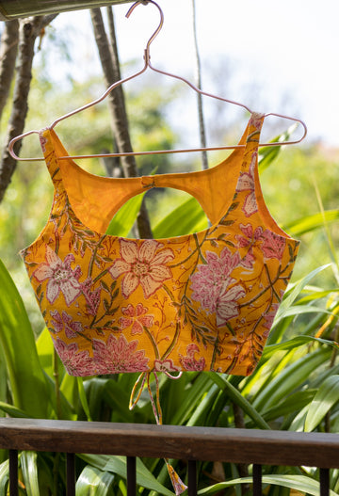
For this image, determine the depth of the drawstring tie. ~116.2 cm
camera to the yellow crop top seen at x=159, y=275 distance pls ~116.2 cm
Range to the shoulder strap seen at x=250, y=168? ~112.0 cm
Can you measure the yellow crop top seen at x=159, y=275 to the tree trunk seen at x=117, y=106? ~73.2 cm
Which is at less depth: the tree trunk seen at x=117, y=106 or the surface at x=244, y=205? the surface at x=244, y=205
